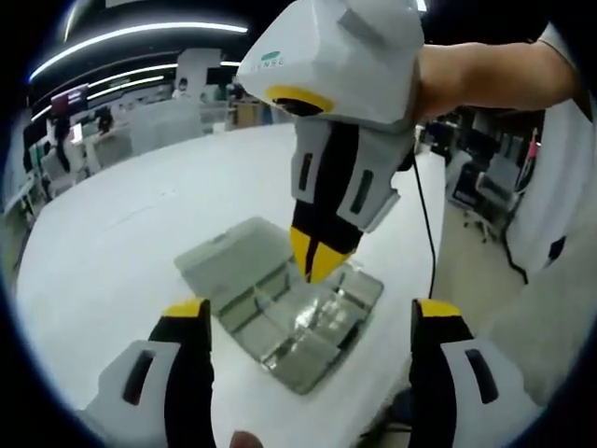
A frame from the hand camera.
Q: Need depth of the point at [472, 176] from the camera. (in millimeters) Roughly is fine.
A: 2170mm
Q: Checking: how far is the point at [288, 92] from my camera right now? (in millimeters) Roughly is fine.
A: 61mm
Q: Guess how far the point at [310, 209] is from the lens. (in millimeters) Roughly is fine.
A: 138mm
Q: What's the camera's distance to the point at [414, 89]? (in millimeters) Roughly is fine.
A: 73mm
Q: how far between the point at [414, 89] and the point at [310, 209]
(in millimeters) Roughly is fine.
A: 102mm
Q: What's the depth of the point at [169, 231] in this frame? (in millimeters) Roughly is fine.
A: 317mm
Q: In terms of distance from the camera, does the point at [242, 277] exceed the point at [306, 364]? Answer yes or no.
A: yes
